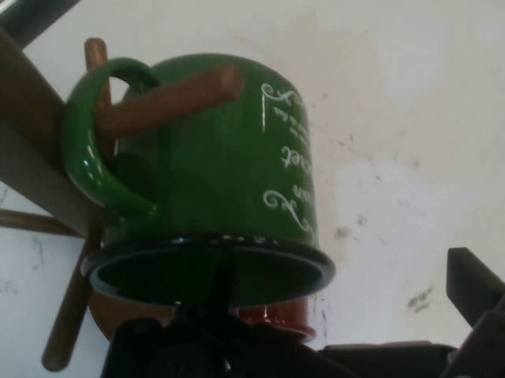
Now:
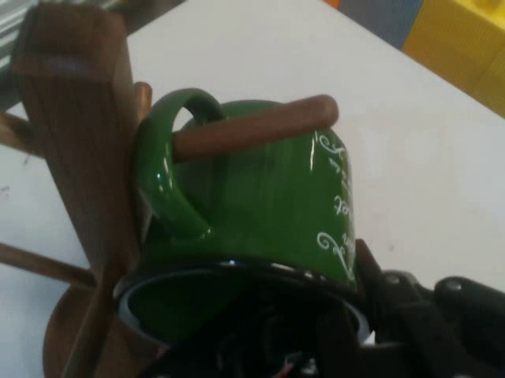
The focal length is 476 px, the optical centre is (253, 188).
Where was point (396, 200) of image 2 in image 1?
[422, 115]
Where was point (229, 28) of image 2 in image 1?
out of view
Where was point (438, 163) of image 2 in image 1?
[470, 71]
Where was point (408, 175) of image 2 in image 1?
[436, 87]
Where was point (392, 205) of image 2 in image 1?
[418, 121]
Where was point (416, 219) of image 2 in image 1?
[443, 134]
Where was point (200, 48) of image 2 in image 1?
out of view
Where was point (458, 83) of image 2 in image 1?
out of view
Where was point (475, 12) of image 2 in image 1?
out of view
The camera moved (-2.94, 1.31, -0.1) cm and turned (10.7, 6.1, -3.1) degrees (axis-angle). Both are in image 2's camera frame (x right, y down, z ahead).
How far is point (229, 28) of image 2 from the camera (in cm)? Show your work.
In image 1: out of view, so can't triangulate
Depth by eye ≈ 55.9 cm
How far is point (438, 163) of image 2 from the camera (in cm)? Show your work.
In image 1: (470, 71)
Lens distortion: small
Corrected for the turn = (470, 71) rotated by (-10.7, -6.1, 3.1) degrees = (410, 175)
Parallax in x = 410 − 438 = -28 px
Pixels from centre = 410 − 253 = 157 px
Depth = (focal length × move right − pixels from centre × move ahead) ÷ parallax = (476 × (-2.94) − 157 × (-0.1)) ÷ (-28) = (-1399.44 − (-15.7)) ÷ (-28) = -1383.74 ÷ (-28) = 49.4 cm
